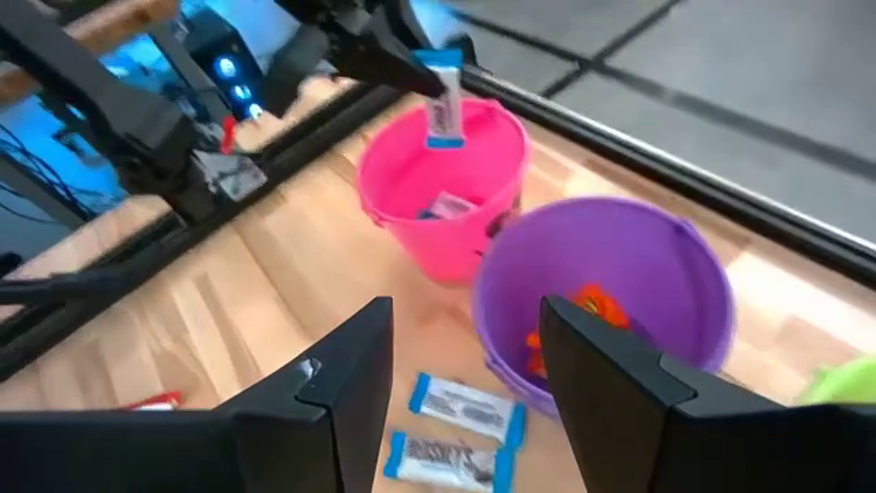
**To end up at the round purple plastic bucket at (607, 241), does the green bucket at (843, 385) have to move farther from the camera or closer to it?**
Farther

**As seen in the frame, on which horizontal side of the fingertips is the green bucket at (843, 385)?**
Right

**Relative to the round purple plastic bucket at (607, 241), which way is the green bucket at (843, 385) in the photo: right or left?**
Right

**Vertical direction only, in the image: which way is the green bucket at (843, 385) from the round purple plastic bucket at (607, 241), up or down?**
Down

